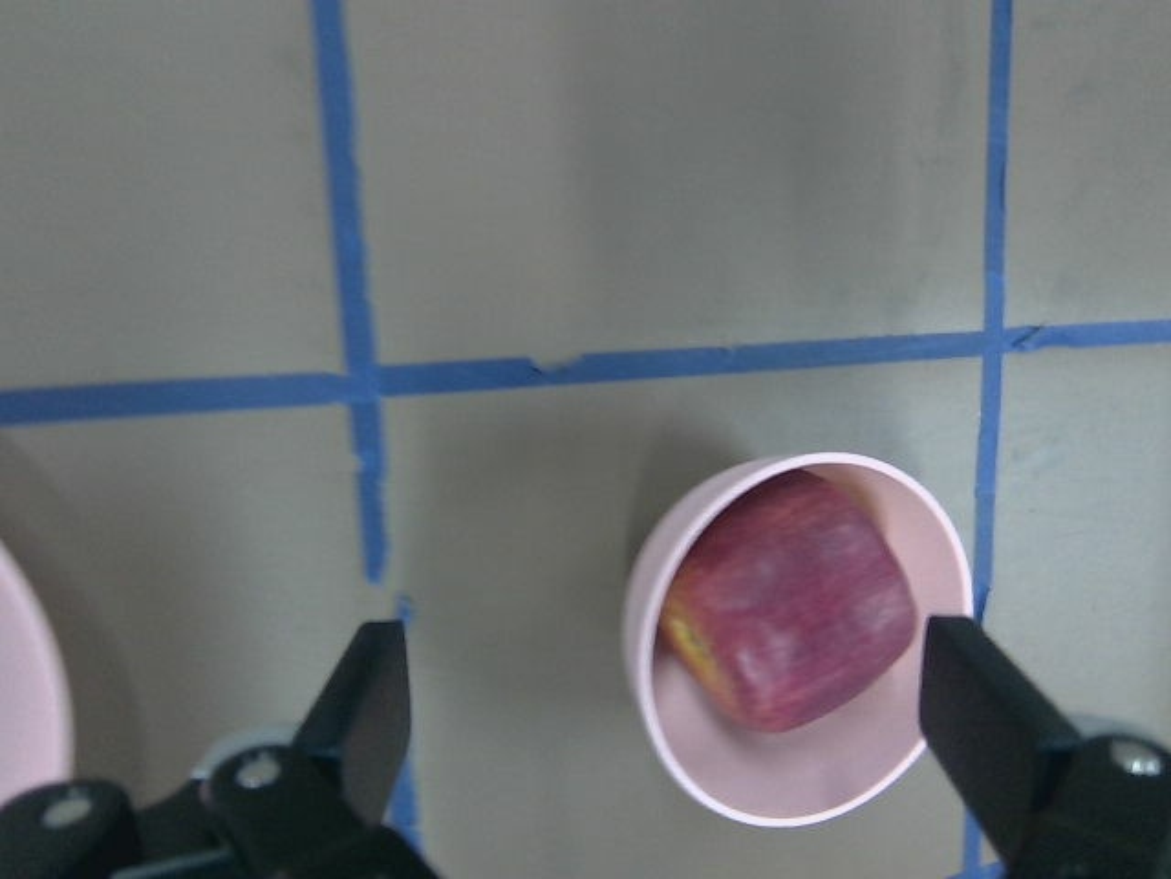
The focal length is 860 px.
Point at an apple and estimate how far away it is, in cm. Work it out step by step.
Position in the image: (787, 618)
Endpoints: (695, 676), (879, 531)
Apparent span = sqrt((879 - 695)**2 + (676 - 531)**2) = 234 px
True span ~ 7.1 cm
Depth = focal length * true span / apparent span = 860 * 7.1 / 234 = 26.1 cm
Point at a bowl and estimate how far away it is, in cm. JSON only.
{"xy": [811, 773], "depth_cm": 29.0}
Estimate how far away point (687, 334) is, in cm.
29.6
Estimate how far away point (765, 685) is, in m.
0.248
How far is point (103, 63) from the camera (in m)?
0.226
